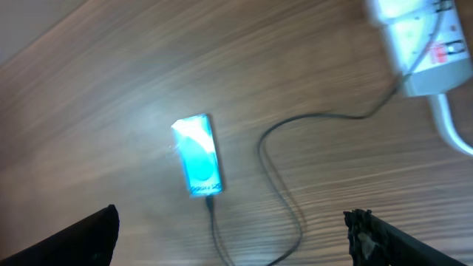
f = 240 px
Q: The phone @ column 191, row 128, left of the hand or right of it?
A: Left, as far as I can tell.
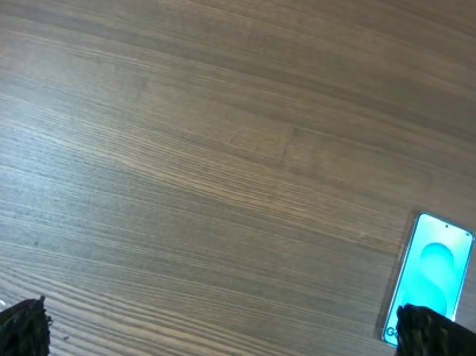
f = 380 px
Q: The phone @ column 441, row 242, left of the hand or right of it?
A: Right, as far as I can tell.
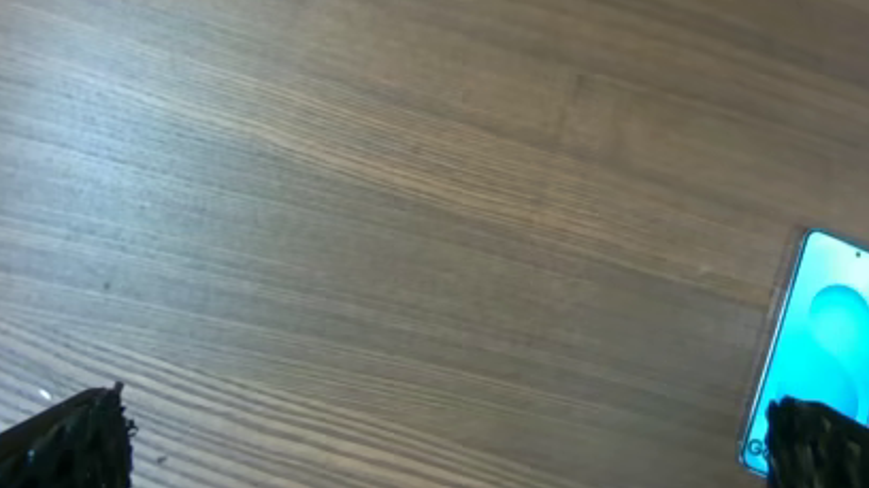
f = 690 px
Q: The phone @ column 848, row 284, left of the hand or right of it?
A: Right, as far as I can tell.
